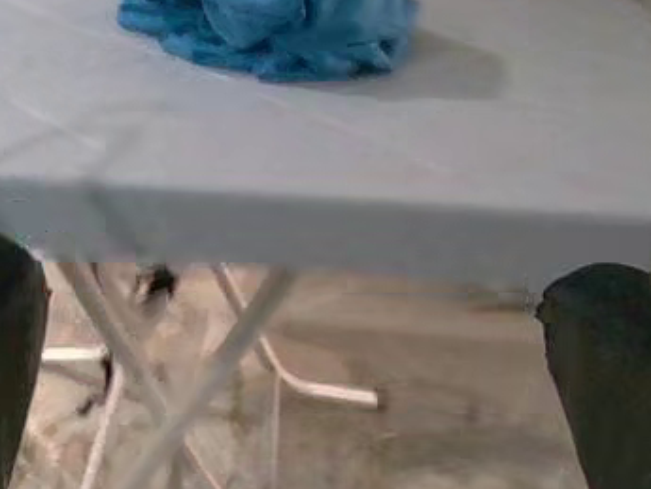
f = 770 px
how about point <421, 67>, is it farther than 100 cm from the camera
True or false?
false
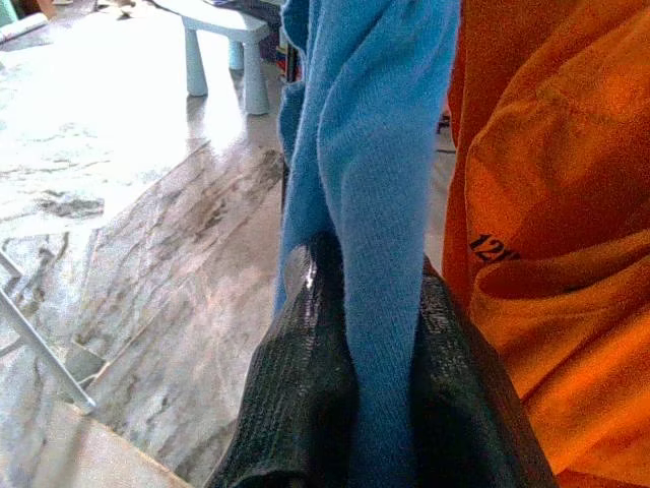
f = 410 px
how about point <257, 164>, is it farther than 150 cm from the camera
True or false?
false
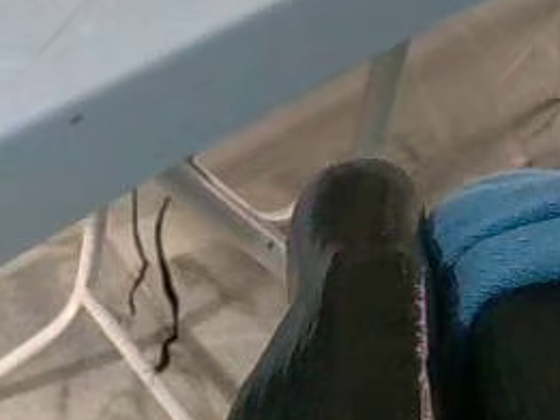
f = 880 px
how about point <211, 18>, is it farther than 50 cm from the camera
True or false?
false
